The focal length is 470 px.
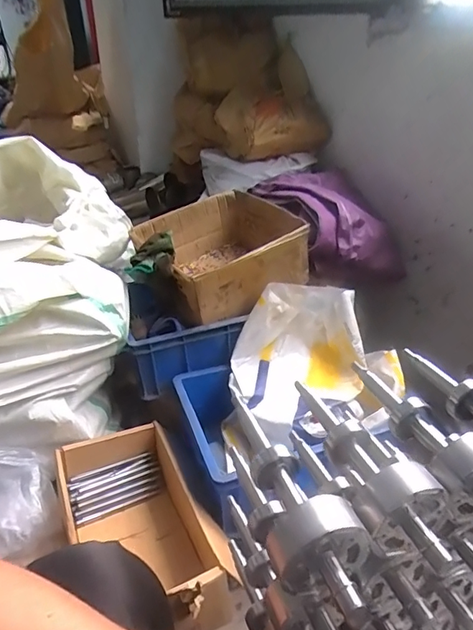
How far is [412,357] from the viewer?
39.8cm

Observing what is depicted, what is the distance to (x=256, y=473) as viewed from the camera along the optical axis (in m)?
0.299

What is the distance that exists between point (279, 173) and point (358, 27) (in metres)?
0.405

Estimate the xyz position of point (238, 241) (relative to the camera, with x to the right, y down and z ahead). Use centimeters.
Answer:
(0.5, -18.2, 116.8)

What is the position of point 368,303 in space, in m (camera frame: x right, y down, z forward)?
(0.368, -0.032, 1.322)

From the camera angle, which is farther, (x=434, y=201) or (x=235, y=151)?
(x=235, y=151)

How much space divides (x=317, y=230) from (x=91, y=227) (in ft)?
1.628

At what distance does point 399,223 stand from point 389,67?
1.278 feet

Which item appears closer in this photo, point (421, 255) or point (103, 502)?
point (103, 502)

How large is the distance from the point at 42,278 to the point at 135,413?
38.2 centimetres

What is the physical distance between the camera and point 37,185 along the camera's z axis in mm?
1031

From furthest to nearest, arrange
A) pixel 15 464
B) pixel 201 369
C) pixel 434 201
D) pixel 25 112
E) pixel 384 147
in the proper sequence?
1. pixel 25 112
2. pixel 384 147
3. pixel 434 201
4. pixel 201 369
5. pixel 15 464

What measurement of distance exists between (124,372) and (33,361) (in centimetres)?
24.7

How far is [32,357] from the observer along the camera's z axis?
0.824m

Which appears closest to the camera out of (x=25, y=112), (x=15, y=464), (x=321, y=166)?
(x=15, y=464)

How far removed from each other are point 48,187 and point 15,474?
1.954 feet

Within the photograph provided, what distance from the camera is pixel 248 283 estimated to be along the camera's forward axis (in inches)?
37.13

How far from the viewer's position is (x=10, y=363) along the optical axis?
81.1cm

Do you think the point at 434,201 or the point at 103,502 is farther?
the point at 434,201

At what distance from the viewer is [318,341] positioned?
1031 millimetres

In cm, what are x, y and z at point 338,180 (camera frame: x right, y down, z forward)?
(28.6, -38.0, 132.8)

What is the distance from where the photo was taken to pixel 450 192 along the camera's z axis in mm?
1098

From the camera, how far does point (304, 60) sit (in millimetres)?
1405
